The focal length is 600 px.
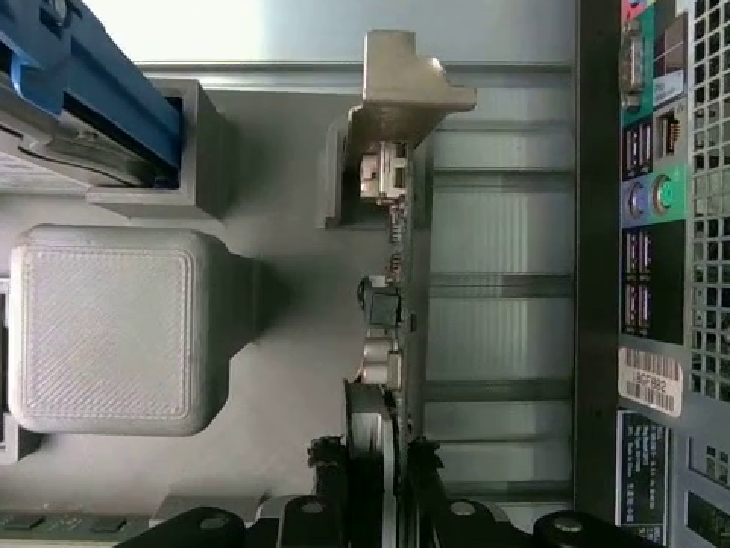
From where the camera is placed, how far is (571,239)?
0.752ft

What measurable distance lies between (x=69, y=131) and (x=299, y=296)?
113mm

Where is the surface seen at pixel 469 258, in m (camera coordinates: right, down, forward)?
(0.039, -0.006, 0.229)

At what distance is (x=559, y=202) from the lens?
0.753ft

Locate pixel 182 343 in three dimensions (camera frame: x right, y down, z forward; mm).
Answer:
(-24, 9, 78)

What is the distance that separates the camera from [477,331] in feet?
0.752

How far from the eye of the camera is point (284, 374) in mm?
219

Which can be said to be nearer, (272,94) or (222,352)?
(222,352)

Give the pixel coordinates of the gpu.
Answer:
[392,342]

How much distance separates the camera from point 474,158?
0.752 ft

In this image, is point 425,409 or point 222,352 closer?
point 222,352

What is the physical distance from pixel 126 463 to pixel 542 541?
0.550ft

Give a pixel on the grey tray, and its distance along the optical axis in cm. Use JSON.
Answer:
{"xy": [263, 419], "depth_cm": 21.8}

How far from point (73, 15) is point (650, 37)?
174 millimetres

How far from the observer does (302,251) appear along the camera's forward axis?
0.220 meters

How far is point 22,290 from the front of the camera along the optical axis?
78 mm

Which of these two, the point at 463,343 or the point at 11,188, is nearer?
the point at 11,188

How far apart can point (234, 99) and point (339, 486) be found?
151mm

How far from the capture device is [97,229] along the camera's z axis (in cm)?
8.0
